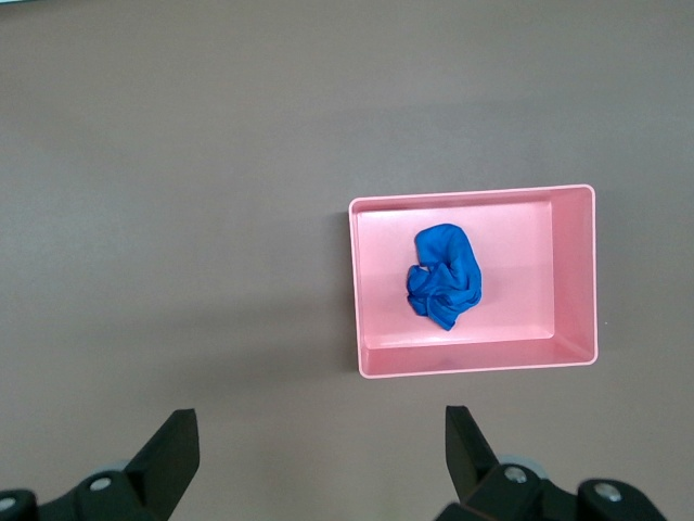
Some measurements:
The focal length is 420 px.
the blue wad distance to camera	61.1 cm
point (558, 395) to point (183, 295) straight line	61.4 cm
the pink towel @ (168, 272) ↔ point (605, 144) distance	not found
